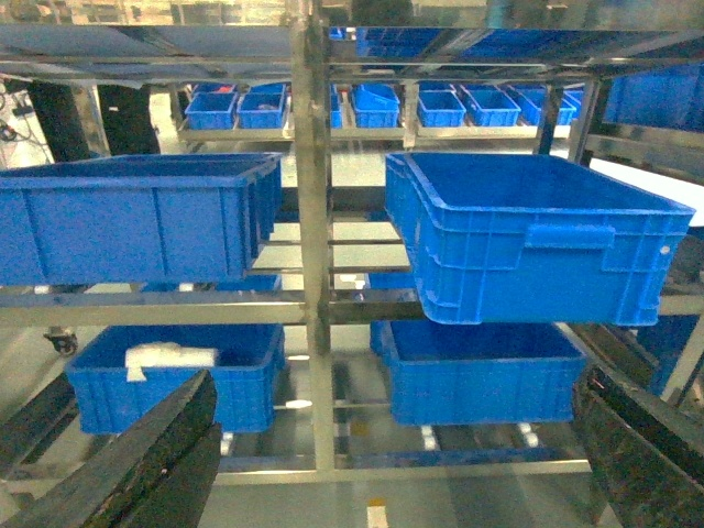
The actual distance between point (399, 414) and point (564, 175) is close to 24.1in.
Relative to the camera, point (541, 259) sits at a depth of 22.0in.
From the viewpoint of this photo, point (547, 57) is 31.5in away.
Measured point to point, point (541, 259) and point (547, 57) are 18.1in apart.
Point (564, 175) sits 34.8in from the camera.
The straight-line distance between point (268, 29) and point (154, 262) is 15.4in.
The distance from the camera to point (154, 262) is 28.0in.
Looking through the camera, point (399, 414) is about 39.1in away.
